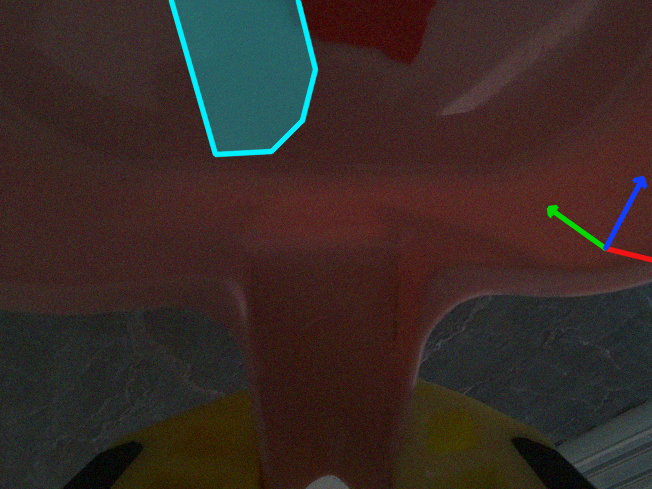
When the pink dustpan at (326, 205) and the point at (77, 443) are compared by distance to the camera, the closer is the pink dustpan at (326, 205).
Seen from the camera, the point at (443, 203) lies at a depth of 2.9 inches.
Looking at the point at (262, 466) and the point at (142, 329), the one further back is the point at (142, 329).
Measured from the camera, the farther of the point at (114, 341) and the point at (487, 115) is the point at (114, 341).
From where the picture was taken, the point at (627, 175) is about 2.6 inches away.
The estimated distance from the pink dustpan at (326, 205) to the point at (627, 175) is 2.0 inches.
